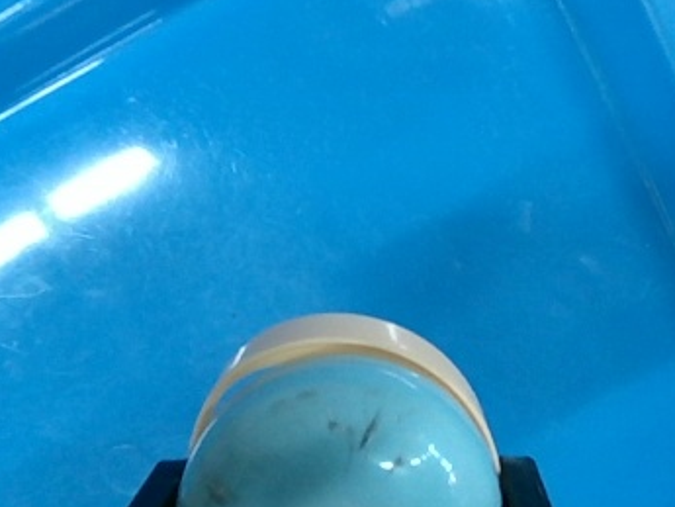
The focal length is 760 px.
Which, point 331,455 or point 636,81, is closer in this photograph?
point 331,455

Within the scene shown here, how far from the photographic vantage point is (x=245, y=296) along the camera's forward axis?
0.218 metres

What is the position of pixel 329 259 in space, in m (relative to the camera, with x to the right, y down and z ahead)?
(-0.002, 0.001, 0.212)

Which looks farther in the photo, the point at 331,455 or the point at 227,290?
the point at 227,290

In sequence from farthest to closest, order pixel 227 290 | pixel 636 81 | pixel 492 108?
pixel 227 290
pixel 492 108
pixel 636 81

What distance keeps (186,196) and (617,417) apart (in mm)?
137

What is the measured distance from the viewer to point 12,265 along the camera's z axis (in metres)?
0.223

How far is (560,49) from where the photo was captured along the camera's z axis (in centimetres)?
19.1

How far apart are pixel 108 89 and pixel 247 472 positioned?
0.412 ft

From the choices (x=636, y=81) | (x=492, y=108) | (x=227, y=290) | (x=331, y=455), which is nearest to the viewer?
(x=331, y=455)

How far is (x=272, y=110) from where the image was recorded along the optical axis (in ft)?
0.670

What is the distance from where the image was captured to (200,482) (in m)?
0.127

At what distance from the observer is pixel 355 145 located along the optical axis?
0.204 m

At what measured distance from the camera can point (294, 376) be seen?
0.427ft

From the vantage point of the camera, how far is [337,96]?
201 mm

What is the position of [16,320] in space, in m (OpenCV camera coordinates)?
(-0.092, 0.019, 0.227)

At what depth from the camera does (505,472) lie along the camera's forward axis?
0.476 ft

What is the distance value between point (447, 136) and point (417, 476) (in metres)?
0.105

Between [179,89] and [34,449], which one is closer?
[179,89]

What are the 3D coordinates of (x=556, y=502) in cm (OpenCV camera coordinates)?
(6.5, 7.3, 22.2)

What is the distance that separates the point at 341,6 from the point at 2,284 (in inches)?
4.91

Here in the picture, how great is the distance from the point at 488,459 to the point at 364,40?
4.47 inches

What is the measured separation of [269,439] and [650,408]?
135 millimetres
